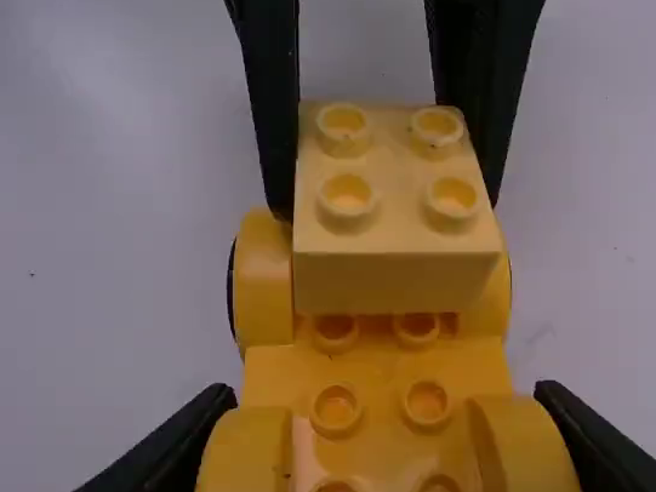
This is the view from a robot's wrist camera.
From this vantage point, how far off is the block seen at [398, 234]?
(a) 75 millimetres
(b) 52 millimetres
a
How broad is the block seen at [398, 234]?
32 millimetres
